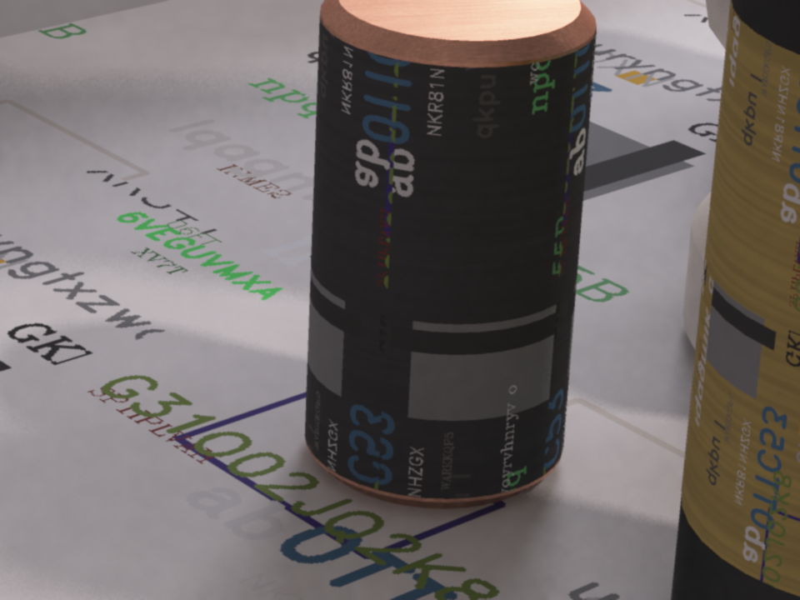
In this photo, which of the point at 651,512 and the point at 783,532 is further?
the point at 651,512

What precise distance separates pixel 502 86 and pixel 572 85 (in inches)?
0.84

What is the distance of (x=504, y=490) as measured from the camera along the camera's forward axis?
68.6 cm

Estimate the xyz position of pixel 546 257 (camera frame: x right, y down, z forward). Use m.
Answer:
(0.035, -0.010, 0.665)

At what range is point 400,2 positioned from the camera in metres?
0.659

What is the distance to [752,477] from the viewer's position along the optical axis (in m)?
0.577

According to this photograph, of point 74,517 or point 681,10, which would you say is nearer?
point 74,517

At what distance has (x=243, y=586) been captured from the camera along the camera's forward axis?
2.131 feet

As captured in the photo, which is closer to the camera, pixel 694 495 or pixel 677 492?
pixel 694 495

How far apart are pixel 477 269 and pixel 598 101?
1.007ft

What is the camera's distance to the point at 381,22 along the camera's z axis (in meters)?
0.645

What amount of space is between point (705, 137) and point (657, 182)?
46mm

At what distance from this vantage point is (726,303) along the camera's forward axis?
574mm

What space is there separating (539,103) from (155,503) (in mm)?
138

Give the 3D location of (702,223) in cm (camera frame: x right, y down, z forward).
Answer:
(8.4, -2.1, 77.2)

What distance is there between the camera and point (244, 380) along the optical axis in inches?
29.41

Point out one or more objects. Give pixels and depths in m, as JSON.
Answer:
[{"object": "can", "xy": [446, 243], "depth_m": 0.653}]

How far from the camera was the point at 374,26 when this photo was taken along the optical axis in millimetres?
643
